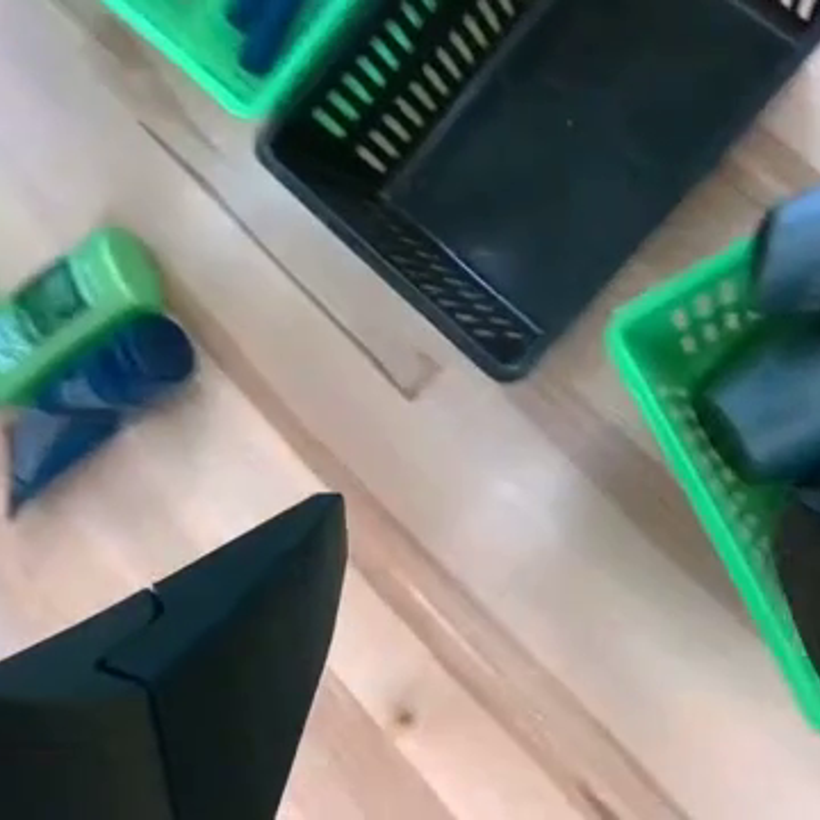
To bring the green bottle seen at (96,288) and the gripper together by moving only the gripper, which way should it go in the camera view: right or left?
a) right
b) left
Answer:
b) left
For someone being photographed and looking back at this camera, is the green tray seen at (684,322) on their right or left?
a) right
b) left
Answer:
b) left
